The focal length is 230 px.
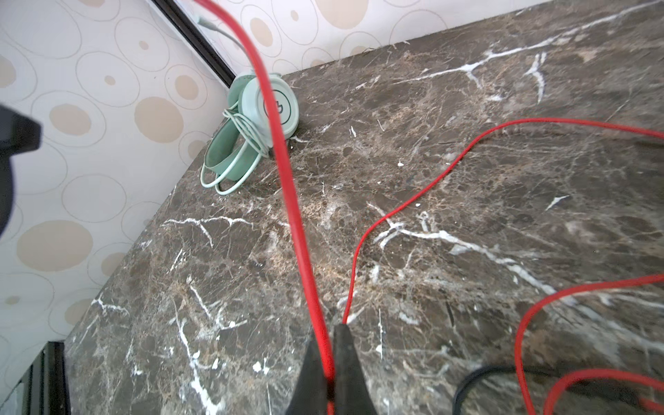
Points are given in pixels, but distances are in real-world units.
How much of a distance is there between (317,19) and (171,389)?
1.914ft

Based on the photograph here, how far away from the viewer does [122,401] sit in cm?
30.5

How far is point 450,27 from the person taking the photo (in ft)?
1.153

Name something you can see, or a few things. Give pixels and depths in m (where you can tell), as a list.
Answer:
- green headset (251, 118): 0.363 m
- red cable (287, 180)

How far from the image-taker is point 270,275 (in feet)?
0.933

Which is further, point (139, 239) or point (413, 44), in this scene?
point (139, 239)

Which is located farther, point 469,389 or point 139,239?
point 139,239

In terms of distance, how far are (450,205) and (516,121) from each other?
10.1cm

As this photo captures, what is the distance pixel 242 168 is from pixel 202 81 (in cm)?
44.7

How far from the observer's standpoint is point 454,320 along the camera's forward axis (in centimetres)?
17.3

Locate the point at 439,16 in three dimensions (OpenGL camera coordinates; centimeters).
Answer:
(16.3, 26.6, -35.2)

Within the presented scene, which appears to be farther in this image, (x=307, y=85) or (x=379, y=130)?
(x=307, y=85)

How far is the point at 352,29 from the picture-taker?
427 mm

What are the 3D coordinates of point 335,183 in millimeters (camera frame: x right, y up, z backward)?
(6, 26, -307)

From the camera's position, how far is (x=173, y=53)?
1.977ft

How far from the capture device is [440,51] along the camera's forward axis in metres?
0.334

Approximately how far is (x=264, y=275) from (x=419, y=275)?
0.604 feet

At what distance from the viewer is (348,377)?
2.60 inches
